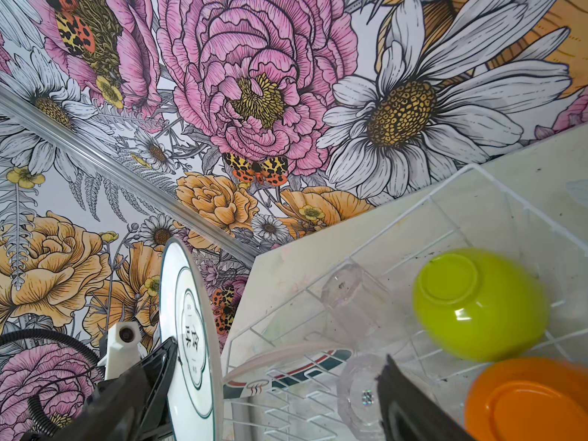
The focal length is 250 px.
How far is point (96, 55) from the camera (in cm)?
47.6
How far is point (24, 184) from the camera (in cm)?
63.9
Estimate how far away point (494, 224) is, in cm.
31.6
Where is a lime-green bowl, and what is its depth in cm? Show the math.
Position in the image: (480, 303)
Opposite edges: (455, 355), (504, 257)
Apparent span = sqrt((504 - 455)^2 + (355 - 257)^2) = 110 px
Physical span: about 9.8 cm
Depth = focal length * physical span / apparent span = 250 * 9.8 / 110 = 22.3 cm
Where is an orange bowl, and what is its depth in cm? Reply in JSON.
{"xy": [537, 403], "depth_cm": 16.6}
